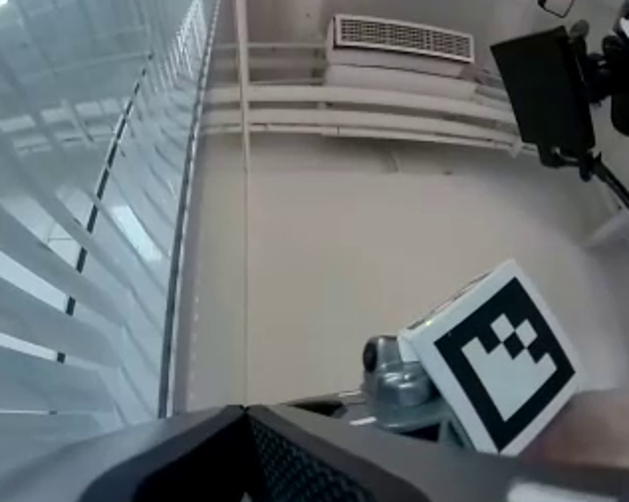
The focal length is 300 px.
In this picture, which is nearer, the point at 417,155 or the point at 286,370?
the point at 286,370

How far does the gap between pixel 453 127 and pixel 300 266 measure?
1.228 metres

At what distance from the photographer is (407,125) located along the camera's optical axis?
1.676 meters

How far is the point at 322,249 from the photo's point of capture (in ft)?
5.343

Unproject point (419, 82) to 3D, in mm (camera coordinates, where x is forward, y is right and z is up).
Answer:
(1518, 600, 893)

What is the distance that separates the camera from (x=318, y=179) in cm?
180.9

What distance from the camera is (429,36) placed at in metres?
1.323

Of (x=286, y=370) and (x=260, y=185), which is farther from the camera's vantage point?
(x=260, y=185)

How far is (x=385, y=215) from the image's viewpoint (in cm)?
179.0

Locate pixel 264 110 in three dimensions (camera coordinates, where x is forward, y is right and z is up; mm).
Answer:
(1519, -244, 767)

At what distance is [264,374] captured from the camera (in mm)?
1321

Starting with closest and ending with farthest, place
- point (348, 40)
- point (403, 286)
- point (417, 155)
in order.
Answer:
point (348, 40), point (403, 286), point (417, 155)

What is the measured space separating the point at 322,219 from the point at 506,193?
143.2 centimetres

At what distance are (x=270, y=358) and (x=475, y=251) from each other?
135.8 centimetres

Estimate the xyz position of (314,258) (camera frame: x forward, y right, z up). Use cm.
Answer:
(159.7, 0.1, -4.2)

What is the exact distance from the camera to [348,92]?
149.2 centimetres

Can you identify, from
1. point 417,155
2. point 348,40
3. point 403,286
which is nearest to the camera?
point 348,40

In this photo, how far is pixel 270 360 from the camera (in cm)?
135.4

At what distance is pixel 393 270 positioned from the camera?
165.5 cm

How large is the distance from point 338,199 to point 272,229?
0.436 m

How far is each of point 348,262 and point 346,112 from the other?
831 mm

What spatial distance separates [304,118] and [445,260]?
44.39 inches
